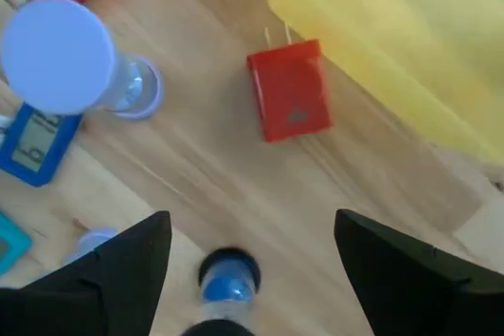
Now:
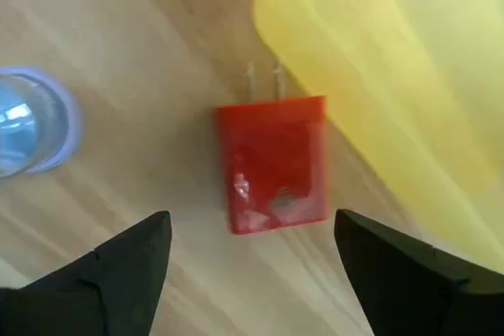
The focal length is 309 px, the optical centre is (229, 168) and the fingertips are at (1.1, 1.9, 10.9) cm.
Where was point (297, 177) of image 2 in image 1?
[305, 98]
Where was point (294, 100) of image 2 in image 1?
[297, 44]
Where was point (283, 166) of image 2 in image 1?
[294, 91]
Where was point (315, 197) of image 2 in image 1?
[321, 111]
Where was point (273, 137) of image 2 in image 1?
[284, 70]
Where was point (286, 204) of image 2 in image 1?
[300, 118]
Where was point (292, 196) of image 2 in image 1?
[303, 112]
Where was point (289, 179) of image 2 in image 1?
[299, 100]
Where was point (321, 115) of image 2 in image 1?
[318, 52]
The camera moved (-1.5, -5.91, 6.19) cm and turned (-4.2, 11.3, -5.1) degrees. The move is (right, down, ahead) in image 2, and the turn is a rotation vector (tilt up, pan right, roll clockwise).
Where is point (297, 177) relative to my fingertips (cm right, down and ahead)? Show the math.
Match in image 1: (305, 98)
Lens distortion: small
With the camera's turn undone = (305, 98) rotated by (4.2, -11.3, 5.1) degrees = (250, 81)
Shift in y = 81 − 177 = -96 px
Pixels from centre = 81 − 168 = -87 px
Depth = (focal length × move down − pixels from centre × move ahead) ÷ shift = (309 × (-5.91) − (-87) × 6.19) ÷ (-96) = (-1826.19 − (-538.53)) ÷ (-96) = -1287.66 ÷ (-96) = 13.4 cm
Right of the camera = (x − centre x) × depth ÷ focal length = (297 − 229) × 13.4 ÷ 309 = 2.9 cm
Down from the camera = (y − centre y) × depth ÷ focal length = (177 − 168) × 13.4 ÷ 309 = 0.4 cm
From the fingertips = (right, down, depth) − fingertips = (2.9, 0.4, 13.4) − (1.1, 1.9, 10.9) = (1.8, -1.5, 2.5) cm
If I closed now, would that point be between the fingertips? no
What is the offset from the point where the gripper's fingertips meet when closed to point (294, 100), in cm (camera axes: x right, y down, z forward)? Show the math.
Match in image 1: (297, 44)
Lens distortion: small
With the camera's turn undone = (297, 44) rotated by (4.2, -11.3, 5.1) degrees = (248, 25)
Shift in y = 25 − 100 = -75 px
Pixels from centre = 25 − 168 = -143 px
Depth = (focal length × move down − pixels from centre × move ahead) ÷ shift = (309 × (-5.91) − (-143) × 6.19) ÷ (-75) = (-1826.19 − (-885.17)) ÷ (-75) = -941.02 ÷ (-75) = 12.5 cm
Right of the camera = (x − centre x) × depth ÷ focal length = (294 − 229) × 12.5 ÷ 309 = 2.6 cm
Down from the camera = (y − centre y) × depth ÷ focal length = (100 − 168) × 12.5 ÷ 309 = -2.8 cm
From the fingertips = (right, down, depth) − fingertips = (2.6, -2.8, 12.5) − (1.1, 1.9, 10.9) = (1.5, -4.7, 1.6) cm
If I closed now, would that point be between the fingertips? no
